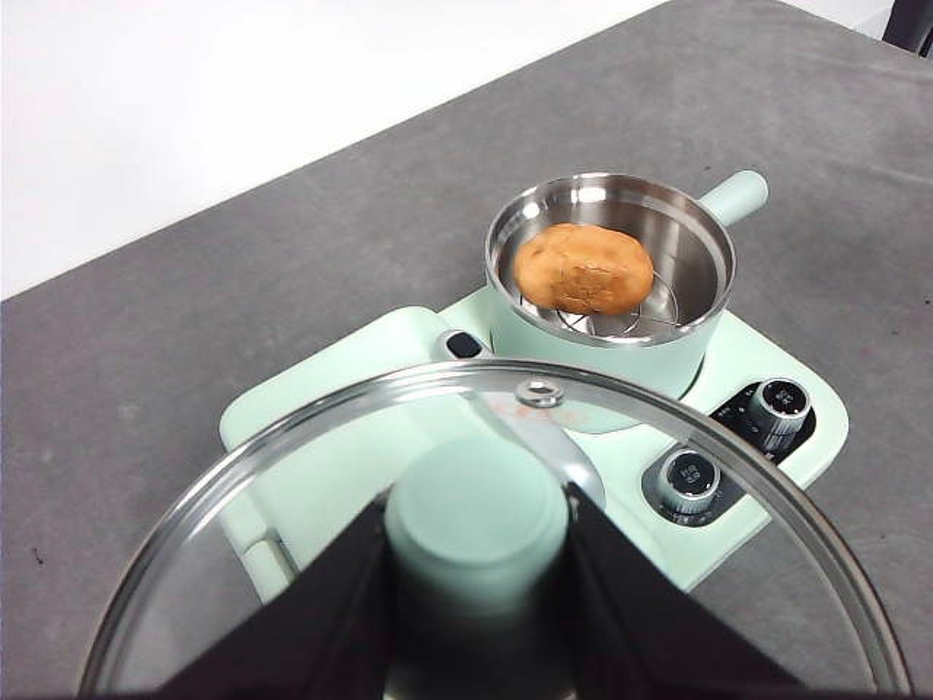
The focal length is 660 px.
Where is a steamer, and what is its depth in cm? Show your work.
Position in the image: (613, 276)
Edge pixels: (488, 229), (730, 288)
Apparent size = √((730 - 488)² + (288 - 229)²) = 249 px
Actual size ≈ 15.5 cm
Depth = focal length × actual size / apparent size = 660 × 15.5 / 249 = 41.1 cm
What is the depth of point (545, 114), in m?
0.777
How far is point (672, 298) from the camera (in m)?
0.453
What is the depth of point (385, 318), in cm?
46.5
